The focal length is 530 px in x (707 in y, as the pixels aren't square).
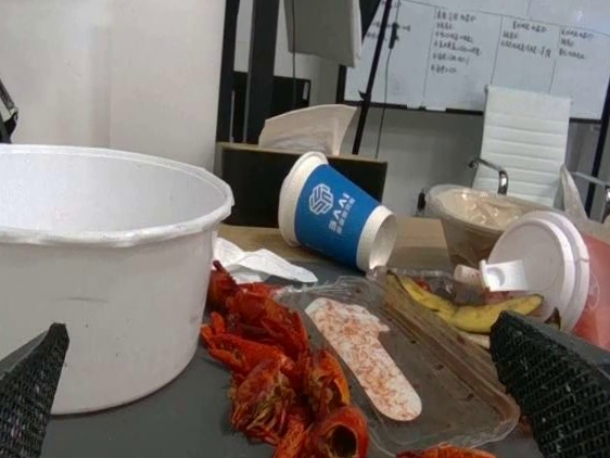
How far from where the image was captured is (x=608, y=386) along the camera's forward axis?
0.098 m

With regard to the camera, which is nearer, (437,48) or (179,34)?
(179,34)

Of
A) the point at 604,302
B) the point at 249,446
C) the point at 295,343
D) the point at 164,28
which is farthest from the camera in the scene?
the point at 164,28

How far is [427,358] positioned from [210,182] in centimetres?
19.1

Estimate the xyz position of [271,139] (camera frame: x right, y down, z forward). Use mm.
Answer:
(-48, -90, 729)

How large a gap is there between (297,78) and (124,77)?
217.0cm

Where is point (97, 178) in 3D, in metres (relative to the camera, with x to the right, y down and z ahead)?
(-0.183, -0.033, 0.449)

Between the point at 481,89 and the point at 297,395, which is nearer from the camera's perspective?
the point at 297,395

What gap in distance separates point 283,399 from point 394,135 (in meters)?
2.910

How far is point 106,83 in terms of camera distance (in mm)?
744

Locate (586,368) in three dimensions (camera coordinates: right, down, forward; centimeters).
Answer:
(5.1, 1.9, 10.3)

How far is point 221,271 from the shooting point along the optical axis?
46.1 cm

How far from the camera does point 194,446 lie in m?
0.290

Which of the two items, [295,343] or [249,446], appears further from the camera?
[295,343]

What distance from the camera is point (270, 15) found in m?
0.947

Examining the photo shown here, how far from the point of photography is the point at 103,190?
45.0cm

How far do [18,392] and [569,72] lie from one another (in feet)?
10.694

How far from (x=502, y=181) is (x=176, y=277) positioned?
8.639 feet

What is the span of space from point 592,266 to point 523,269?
0.241 ft

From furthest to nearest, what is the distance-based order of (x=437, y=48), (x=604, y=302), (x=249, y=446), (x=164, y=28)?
(x=437, y=48) > (x=164, y=28) > (x=604, y=302) > (x=249, y=446)

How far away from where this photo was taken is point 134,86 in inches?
28.76

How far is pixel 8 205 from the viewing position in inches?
15.55

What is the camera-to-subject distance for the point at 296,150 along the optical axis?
71.7 centimetres
